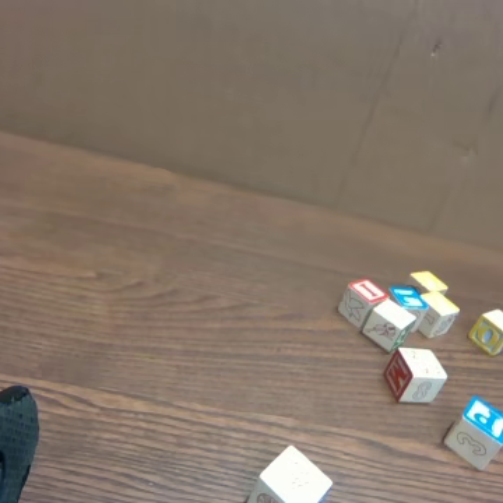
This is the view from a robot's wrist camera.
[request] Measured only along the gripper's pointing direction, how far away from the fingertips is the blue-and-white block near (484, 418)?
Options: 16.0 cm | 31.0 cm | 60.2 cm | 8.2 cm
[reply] 16.0 cm
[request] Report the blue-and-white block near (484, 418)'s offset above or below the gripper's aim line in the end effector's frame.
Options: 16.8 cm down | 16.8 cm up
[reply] 16.8 cm down
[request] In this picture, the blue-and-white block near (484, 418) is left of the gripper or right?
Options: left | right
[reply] right
